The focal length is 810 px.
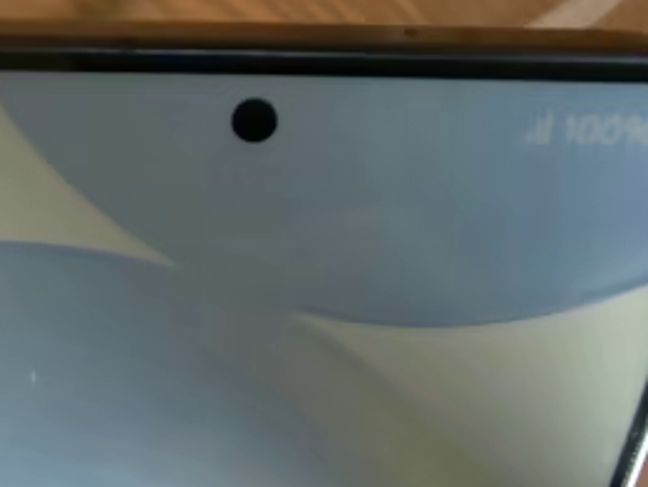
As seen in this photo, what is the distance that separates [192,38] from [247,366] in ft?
0.096

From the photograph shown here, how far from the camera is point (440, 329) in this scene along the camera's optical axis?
7.4 centimetres

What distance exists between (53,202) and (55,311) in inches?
0.41

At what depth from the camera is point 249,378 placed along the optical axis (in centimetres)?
7.4

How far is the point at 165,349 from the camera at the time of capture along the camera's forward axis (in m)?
0.071

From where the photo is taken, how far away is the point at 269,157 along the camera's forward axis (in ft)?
0.214

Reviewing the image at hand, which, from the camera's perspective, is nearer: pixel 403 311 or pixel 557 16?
pixel 403 311

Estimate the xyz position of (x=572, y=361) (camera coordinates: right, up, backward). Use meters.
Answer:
(0.022, -0.011, -0.077)

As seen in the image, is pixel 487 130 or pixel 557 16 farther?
pixel 557 16

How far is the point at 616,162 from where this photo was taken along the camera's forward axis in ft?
0.226

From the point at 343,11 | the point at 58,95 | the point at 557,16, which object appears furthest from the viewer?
the point at 557,16

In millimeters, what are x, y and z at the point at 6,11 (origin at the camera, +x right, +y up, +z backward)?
(-81, 59, -200)

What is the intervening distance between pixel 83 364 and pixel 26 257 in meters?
0.012

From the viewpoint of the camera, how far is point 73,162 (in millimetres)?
63

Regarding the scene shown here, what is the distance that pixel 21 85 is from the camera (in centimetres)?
6.0

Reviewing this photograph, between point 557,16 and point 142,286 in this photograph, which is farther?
point 557,16

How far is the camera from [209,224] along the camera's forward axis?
0.219ft

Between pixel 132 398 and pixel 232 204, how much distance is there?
0.070 feet

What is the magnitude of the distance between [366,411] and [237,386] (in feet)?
0.041

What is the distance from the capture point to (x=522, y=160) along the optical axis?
68 millimetres

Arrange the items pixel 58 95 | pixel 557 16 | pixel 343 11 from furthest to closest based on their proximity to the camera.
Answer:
pixel 557 16
pixel 343 11
pixel 58 95

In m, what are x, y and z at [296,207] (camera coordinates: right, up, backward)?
(-0.002, 0.003, -0.067)
